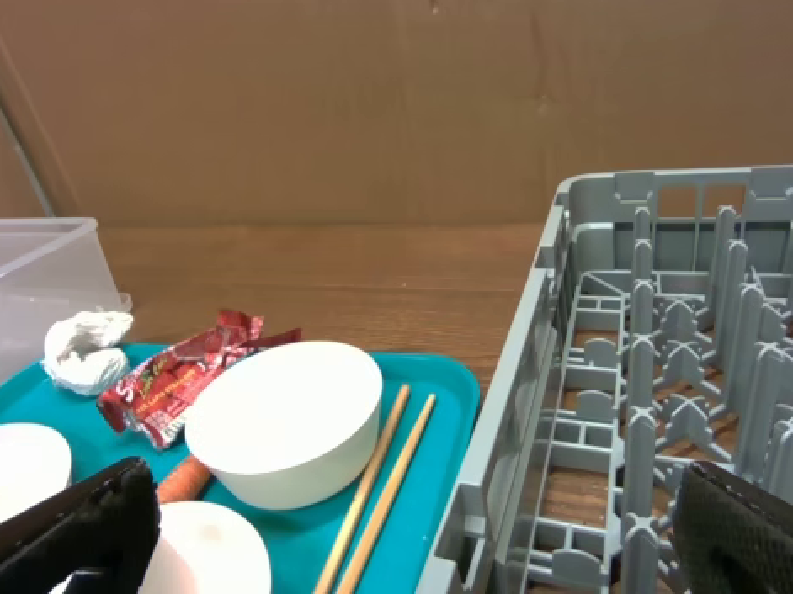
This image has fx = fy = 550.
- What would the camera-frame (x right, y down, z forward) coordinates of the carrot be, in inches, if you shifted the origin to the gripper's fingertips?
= (-5.4, 3.2, 8.8)
